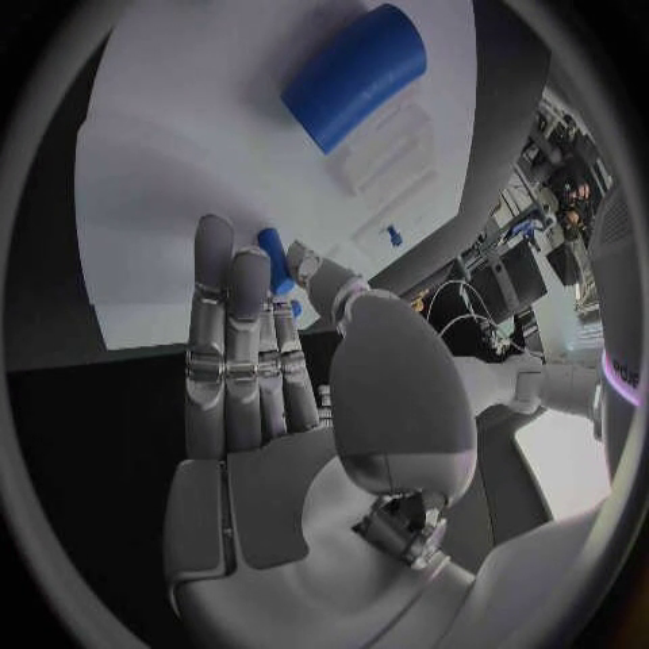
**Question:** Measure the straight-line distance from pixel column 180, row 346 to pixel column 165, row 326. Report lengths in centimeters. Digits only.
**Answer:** 7.5

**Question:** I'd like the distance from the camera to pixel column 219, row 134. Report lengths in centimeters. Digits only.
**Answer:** 6.6

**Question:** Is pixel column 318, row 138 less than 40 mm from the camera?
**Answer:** nope

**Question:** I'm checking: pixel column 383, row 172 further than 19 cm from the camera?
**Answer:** nope

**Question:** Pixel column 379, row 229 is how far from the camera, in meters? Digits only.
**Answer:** 0.201

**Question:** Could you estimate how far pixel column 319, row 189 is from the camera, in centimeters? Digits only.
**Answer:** 12.5

